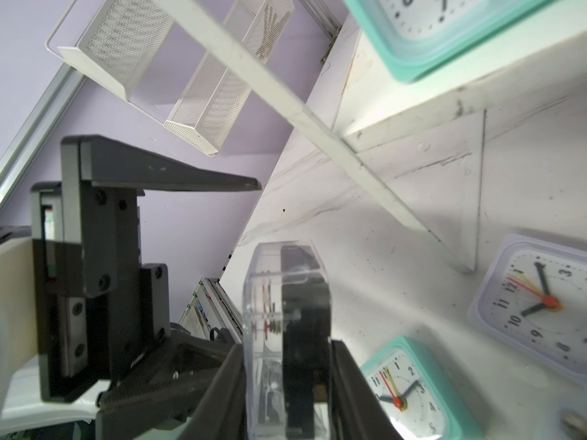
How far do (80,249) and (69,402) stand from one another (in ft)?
0.236

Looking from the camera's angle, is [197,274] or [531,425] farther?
[197,274]

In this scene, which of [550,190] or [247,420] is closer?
[247,420]

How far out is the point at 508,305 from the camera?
15.6 cm

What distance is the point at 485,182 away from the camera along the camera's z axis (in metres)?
0.216

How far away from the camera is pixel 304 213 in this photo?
403 mm

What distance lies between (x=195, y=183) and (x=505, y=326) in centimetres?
19.5

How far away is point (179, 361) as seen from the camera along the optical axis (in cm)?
16.1

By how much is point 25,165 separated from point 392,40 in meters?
0.588

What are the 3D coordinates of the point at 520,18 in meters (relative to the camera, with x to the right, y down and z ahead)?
(0.061, -0.050, 0.067)

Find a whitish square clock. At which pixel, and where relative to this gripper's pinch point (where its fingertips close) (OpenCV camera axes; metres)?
(267,305), offset (-0.006, -0.023, -0.017)

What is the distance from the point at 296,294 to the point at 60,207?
4.53 inches

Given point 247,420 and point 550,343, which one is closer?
point 247,420

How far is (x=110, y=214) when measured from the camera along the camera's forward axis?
125 mm

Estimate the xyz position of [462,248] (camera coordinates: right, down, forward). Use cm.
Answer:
(13.9, 2.2, 20.9)

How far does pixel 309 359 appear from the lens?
81 millimetres

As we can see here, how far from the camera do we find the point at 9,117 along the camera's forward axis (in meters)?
0.389

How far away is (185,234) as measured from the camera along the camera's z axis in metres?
0.568
